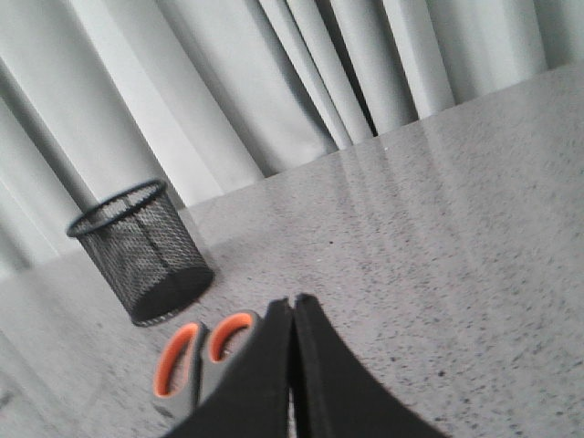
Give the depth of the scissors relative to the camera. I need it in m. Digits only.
0.288
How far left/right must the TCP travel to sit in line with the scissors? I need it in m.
0.061 left
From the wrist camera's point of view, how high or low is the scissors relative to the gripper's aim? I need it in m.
0.118 down
